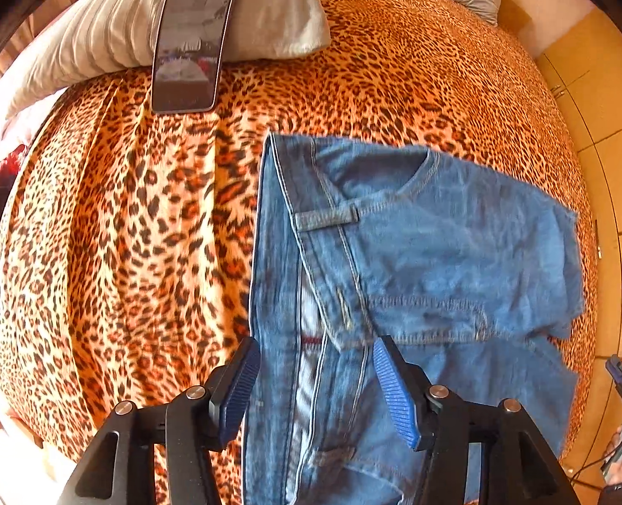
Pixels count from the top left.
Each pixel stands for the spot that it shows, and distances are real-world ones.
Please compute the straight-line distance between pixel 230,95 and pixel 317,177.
142 mm
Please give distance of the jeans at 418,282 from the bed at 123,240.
258 mm
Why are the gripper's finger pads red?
They aren't red; they're blue.
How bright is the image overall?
The scene is brightly lit and most things are easy to see.
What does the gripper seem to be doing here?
It seems to be folding or handling a denim garment.
